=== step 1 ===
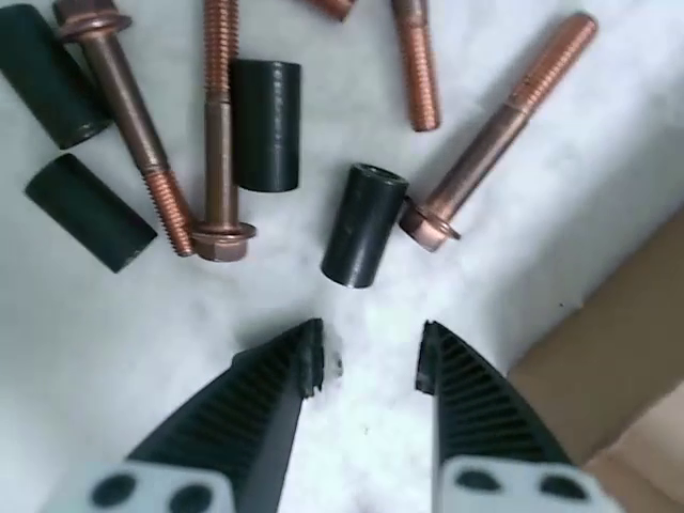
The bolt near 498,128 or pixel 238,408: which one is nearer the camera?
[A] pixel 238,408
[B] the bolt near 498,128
A
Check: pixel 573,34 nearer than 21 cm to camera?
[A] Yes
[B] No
A
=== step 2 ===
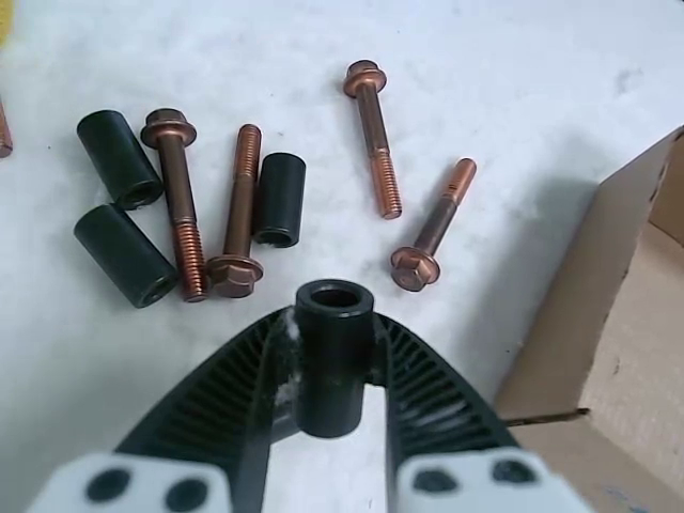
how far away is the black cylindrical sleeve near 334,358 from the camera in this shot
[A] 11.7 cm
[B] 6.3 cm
A
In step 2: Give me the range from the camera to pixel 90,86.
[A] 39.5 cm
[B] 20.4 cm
B
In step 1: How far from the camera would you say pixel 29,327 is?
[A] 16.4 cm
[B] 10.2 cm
A
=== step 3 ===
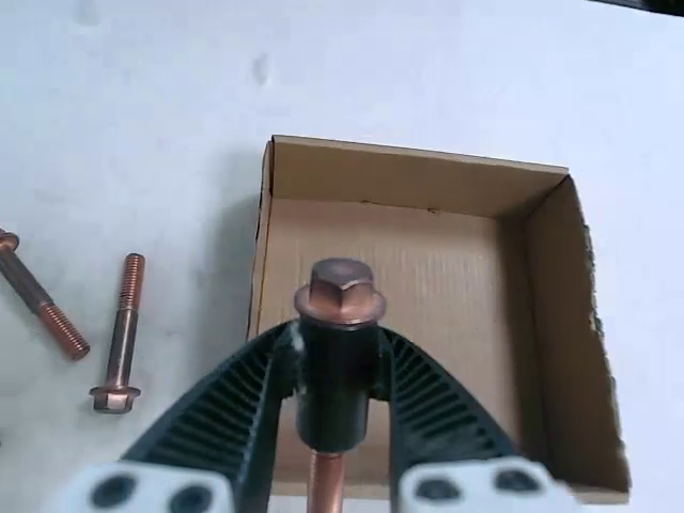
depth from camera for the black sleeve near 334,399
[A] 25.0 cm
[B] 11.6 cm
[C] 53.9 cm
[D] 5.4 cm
B
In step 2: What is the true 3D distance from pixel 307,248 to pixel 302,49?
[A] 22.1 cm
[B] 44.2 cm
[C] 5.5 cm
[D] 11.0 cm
D
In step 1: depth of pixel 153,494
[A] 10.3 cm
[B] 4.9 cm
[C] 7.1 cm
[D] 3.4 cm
C
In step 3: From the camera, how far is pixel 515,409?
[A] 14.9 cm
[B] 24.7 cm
B
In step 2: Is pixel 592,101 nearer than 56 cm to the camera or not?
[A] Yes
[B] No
A
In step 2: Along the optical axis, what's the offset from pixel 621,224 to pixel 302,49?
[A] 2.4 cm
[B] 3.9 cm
B
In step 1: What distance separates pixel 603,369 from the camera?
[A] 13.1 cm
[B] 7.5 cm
A
